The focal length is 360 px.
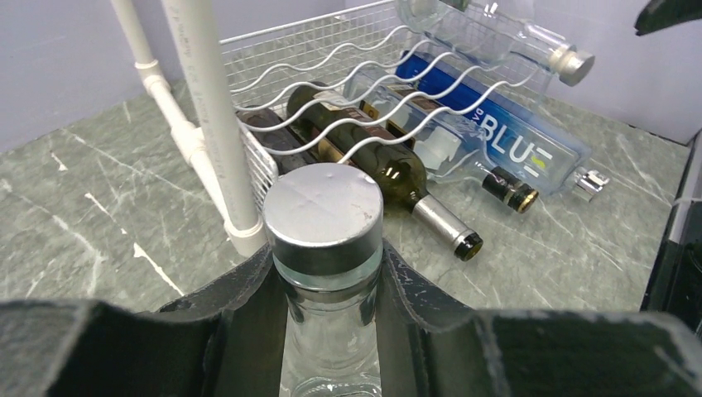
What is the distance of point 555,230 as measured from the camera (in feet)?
1.31

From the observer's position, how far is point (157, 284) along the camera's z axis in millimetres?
346

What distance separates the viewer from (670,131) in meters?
0.56

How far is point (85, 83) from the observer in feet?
1.68

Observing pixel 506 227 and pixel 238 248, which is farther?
pixel 506 227

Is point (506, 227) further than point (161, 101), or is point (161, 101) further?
point (161, 101)

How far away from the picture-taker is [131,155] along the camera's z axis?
18.65 inches

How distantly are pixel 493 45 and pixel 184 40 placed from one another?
0.34 metres

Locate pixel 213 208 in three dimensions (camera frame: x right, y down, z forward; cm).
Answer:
(-15.9, 0.8, 41.4)

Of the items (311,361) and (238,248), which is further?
(238,248)

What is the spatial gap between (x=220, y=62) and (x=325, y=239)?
0.18 m

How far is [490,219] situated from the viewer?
410 millimetres

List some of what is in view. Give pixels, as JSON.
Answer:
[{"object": "upright clear bottle", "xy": [325, 217]}]

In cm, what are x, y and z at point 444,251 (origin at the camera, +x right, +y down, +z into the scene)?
(10.0, 5.4, 37.8)

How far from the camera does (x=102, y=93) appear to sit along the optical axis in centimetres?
53.2

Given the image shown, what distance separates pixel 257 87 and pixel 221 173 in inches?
13.85

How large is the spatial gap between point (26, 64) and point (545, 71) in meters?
0.63

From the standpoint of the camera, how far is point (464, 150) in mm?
423
